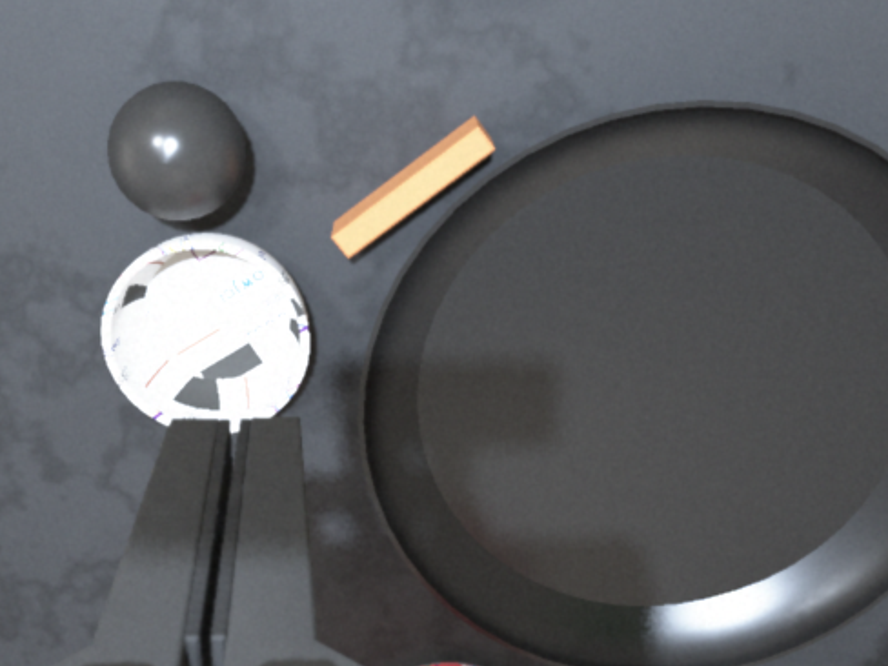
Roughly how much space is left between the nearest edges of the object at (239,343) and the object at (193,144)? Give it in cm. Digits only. 0.6
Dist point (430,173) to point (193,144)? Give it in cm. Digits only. 7.4
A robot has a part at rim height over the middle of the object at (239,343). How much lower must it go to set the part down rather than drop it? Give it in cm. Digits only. 2.6
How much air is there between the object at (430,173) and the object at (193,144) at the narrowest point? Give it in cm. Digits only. 3.4
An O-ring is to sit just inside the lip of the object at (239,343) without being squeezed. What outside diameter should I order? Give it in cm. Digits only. 6.3
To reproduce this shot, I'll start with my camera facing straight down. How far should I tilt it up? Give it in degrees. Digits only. 21
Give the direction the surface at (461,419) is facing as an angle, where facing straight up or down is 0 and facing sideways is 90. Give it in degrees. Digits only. 0
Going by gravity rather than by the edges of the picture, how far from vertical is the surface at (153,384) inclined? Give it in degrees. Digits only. 12
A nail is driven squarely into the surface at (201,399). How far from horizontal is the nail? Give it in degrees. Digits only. 16
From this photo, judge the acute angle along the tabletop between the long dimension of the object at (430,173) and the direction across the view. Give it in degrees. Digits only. 36
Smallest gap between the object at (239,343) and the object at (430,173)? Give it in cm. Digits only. 1.9
